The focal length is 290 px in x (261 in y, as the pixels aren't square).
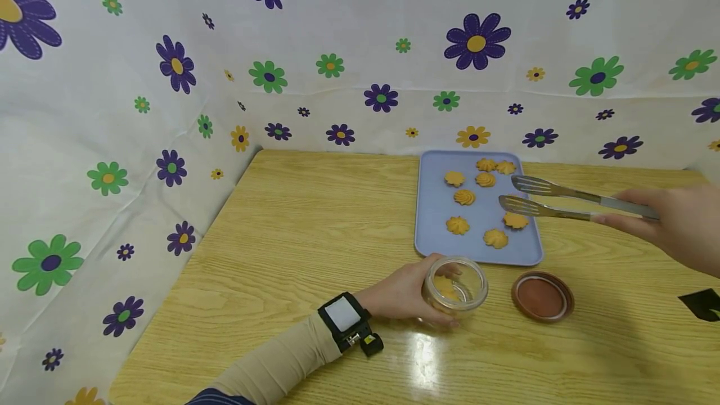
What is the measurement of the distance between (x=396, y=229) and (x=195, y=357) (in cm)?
39.9

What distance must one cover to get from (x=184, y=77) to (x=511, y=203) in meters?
0.602

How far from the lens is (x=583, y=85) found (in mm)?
486

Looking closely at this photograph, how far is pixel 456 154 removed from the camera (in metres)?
0.668

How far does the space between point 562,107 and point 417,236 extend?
14.92 inches

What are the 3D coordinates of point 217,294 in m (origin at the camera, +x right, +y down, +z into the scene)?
(-0.271, 0.180, 0.504)

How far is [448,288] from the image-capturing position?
457 mm

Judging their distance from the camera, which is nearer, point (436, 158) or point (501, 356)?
point (501, 356)

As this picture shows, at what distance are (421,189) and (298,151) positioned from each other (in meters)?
0.339

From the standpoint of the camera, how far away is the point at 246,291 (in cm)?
50.4

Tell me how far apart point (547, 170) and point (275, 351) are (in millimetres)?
643

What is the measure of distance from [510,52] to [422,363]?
0.559 m

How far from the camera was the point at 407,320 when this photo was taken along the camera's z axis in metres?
0.453

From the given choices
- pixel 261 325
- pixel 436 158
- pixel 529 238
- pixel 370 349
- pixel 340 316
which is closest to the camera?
pixel 340 316

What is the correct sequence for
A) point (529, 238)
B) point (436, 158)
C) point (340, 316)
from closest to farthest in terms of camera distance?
point (340, 316)
point (529, 238)
point (436, 158)

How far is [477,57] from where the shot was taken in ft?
1.611

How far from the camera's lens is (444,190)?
0.607 meters

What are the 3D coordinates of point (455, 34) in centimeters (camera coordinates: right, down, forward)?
(13.6, -30.3, 46.7)

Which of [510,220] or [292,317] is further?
[510,220]

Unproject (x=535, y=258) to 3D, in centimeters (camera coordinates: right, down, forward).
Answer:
(28.2, 10.7, 49.3)

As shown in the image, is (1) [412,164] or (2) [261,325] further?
(1) [412,164]

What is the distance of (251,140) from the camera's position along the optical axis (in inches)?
29.09

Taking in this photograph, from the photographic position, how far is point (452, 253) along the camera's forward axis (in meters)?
0.511
